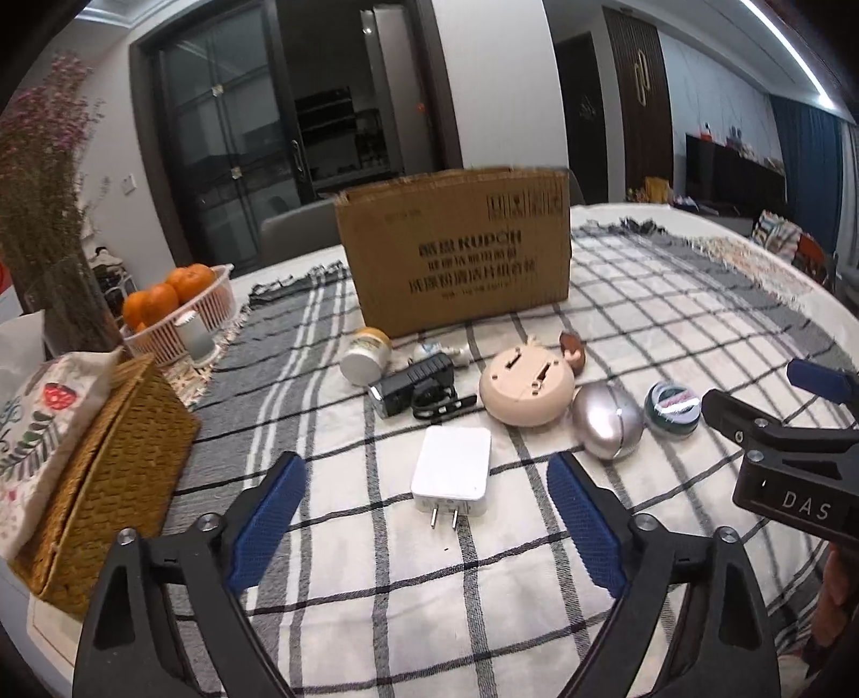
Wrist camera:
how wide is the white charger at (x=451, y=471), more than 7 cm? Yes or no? no
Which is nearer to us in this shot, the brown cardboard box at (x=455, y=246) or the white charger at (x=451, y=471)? Looks like the white charger.
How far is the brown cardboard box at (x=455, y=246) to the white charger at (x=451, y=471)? Roughly 8.1 in in a straight line.
